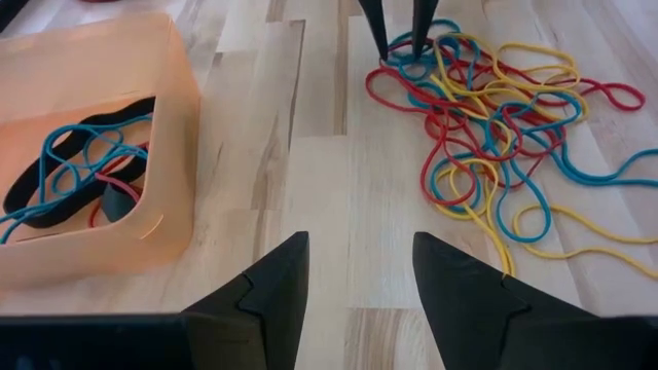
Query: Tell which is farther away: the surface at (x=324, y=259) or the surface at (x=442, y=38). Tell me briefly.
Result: That would be the surface at (x=442, y=38).
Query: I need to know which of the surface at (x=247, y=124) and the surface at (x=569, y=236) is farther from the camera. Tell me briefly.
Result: The surface at (x=247, y=124) is the farther one.
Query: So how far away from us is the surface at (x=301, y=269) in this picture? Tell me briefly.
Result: Maybe 9 cm.
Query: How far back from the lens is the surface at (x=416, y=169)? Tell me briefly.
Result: Maybe 24 cm.
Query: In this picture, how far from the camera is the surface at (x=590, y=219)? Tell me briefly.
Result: Estimated at 20 cm.
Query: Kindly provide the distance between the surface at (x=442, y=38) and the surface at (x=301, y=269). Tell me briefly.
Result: 27 cm
